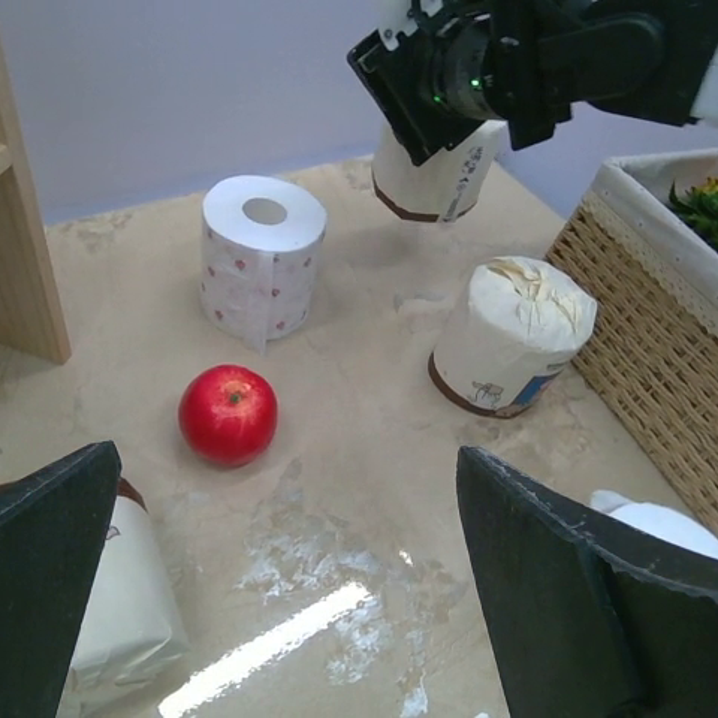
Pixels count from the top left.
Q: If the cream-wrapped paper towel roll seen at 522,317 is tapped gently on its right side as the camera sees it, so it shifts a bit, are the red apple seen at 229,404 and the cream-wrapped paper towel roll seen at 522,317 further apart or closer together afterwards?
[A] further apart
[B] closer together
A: [B]
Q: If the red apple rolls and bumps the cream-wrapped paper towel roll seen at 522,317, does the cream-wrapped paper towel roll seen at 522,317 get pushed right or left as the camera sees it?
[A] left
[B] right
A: [B]
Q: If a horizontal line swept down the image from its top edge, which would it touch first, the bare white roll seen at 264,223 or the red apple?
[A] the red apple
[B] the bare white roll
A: [B]
